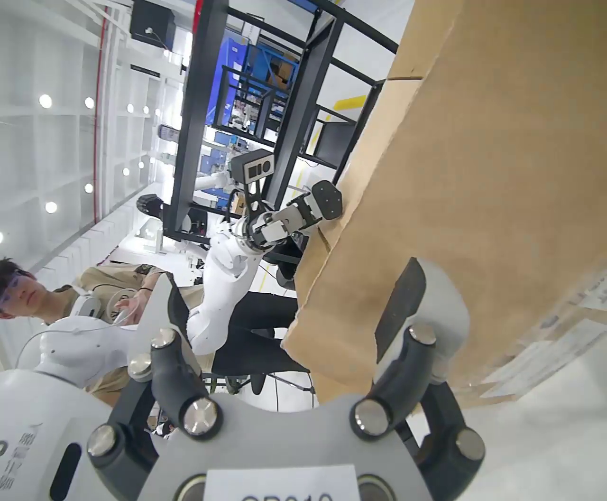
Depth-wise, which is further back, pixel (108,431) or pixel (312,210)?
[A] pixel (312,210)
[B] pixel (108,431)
A

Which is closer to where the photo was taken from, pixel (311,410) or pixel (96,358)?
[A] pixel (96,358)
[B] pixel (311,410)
B

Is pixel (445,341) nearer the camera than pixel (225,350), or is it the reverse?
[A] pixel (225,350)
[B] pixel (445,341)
B

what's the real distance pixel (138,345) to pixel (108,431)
2.7 cm

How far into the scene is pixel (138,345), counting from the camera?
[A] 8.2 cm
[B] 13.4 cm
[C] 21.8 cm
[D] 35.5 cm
A

